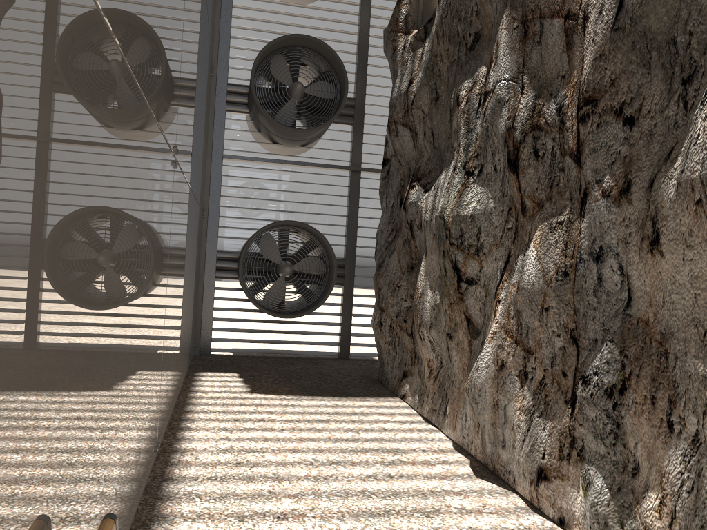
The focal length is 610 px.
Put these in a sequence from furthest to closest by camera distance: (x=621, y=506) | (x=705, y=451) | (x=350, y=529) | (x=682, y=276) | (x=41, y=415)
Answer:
(x=350, y=529) → (x=621, y=506) → (x=682, y=276) → (x=705, y=451) → (x=41, y=415)

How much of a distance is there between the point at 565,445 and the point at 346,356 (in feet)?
24.4

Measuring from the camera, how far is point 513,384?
16.4 feet

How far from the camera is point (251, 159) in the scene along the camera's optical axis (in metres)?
11.0

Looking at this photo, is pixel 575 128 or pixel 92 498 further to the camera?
pixel 575 128

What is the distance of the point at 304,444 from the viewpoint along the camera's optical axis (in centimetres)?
587

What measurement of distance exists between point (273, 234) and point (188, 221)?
3.30 metres

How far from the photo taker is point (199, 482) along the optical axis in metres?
4.73

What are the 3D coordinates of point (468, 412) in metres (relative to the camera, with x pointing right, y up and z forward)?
(1.11, -1.42, 5.90)

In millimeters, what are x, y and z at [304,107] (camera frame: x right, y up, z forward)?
(-820, 2657, 10312)

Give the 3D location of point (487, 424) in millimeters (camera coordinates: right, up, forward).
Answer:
(1160, -1380, 5287)

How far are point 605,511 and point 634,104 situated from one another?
99.7 inches

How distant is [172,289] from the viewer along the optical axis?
5.54 meters

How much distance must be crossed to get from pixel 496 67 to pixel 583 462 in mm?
3637

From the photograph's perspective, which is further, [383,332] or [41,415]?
[383,332]

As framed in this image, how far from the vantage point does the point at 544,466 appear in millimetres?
4465

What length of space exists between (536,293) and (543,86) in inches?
67.7

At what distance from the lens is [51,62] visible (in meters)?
1.54

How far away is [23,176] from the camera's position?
139cm

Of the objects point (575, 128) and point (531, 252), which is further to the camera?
point (531, 252)

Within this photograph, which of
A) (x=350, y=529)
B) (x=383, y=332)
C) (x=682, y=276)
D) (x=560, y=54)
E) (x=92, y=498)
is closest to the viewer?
(x=92, y=498)

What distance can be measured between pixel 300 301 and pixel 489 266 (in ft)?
16.8

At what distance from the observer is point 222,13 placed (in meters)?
11.0
